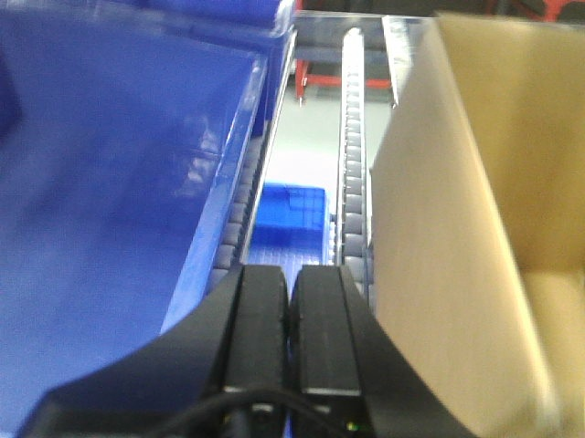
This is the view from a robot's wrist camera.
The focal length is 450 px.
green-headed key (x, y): Not in frame
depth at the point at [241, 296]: 10.7 cm
